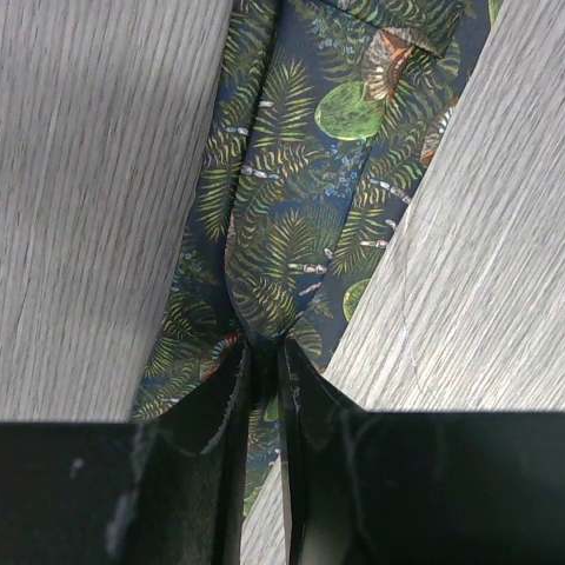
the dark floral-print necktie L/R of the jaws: Right.
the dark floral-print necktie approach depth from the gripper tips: 3 cm.
